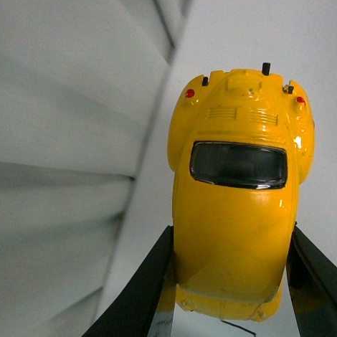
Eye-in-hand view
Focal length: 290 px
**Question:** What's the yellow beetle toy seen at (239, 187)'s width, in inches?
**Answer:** 1.4 in

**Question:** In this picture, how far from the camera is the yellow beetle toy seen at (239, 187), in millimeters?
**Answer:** 78 mm

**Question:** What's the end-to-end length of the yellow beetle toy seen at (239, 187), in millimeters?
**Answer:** 80 mm

